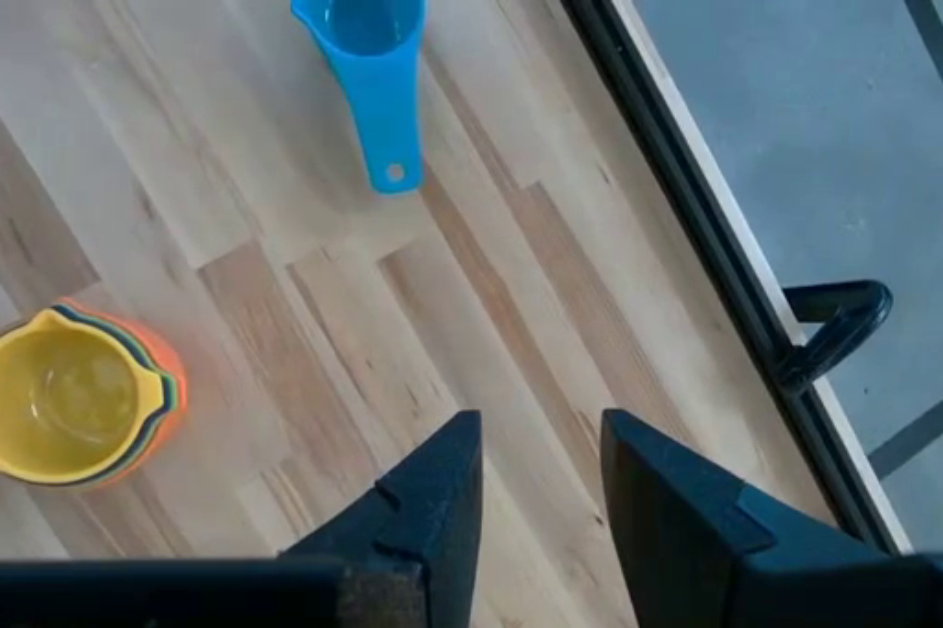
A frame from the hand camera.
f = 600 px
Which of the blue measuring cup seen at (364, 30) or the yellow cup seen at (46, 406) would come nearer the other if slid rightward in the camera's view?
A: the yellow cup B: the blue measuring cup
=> A
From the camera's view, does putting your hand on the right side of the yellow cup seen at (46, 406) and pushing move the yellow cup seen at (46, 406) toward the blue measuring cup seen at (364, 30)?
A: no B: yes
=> A
